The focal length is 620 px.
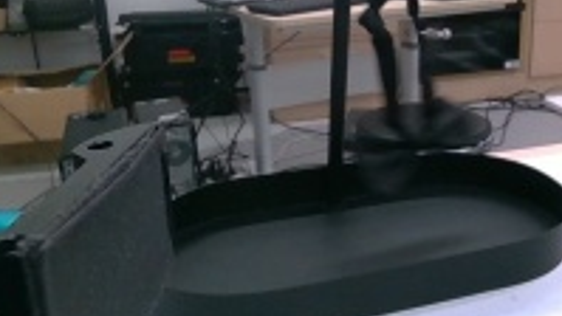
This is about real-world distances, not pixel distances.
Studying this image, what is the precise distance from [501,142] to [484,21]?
721 millimetres

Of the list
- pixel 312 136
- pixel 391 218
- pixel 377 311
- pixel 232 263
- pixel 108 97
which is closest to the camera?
pixel 377 311

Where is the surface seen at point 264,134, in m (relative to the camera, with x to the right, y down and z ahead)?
(-0.048, -0.078, 1.965)

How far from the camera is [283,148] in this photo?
8.001ft

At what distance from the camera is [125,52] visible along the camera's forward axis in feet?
9.308

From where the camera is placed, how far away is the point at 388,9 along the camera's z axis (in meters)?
1.566

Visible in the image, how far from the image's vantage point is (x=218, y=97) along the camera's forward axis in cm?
289.4

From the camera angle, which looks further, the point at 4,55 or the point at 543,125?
the point at 4,55

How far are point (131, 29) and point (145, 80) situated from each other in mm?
236

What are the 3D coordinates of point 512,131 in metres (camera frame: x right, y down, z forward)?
(1.016, -0.116, 2.589)

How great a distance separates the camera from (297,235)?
0.446 meters

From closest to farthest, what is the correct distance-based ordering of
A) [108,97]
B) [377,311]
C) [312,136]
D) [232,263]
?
[377,311]
[232,263]
[312,136]
[108,97]

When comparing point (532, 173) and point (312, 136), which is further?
point (312, 136)

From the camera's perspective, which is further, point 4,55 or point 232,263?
point 4,55

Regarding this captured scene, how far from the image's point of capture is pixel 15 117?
7.958ft

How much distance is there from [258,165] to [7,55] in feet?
5.470

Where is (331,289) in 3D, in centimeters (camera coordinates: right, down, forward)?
(2.8, 7.0, 33.0)

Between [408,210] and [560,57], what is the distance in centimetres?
289.3

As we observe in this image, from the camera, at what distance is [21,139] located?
2.441 meters

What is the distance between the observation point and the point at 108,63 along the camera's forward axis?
2.656 meters

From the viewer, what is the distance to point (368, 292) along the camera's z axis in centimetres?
33.7

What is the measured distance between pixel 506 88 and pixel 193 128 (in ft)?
6.031

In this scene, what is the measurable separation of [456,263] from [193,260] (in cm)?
17.6
